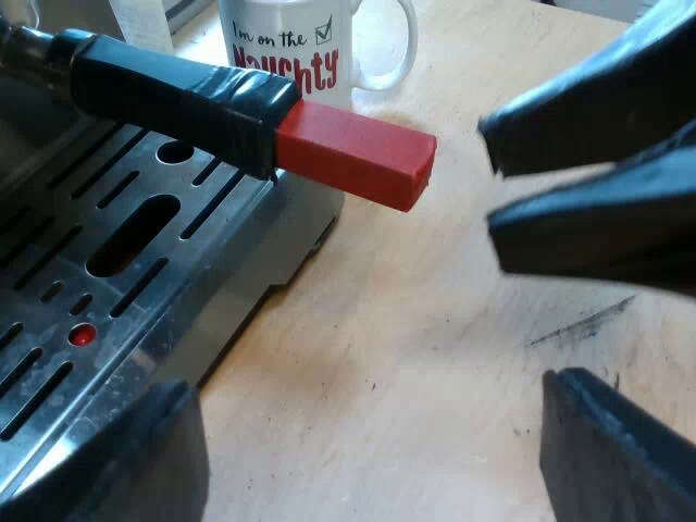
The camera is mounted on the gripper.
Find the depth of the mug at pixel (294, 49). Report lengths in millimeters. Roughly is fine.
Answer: Roughly 390 mm.
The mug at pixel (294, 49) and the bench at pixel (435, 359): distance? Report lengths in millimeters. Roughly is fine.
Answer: roughly 201 mm
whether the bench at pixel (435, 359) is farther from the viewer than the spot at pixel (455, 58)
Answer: no
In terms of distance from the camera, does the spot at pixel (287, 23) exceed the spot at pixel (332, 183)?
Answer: yes
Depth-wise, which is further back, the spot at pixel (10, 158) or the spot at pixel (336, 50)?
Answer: The spot at pixel (336, 50), by depth.
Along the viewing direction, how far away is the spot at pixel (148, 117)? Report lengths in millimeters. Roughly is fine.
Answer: I'd say 207 mm.
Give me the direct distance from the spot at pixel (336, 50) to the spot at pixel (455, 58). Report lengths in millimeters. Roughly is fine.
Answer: About 134 mm, straight-line.
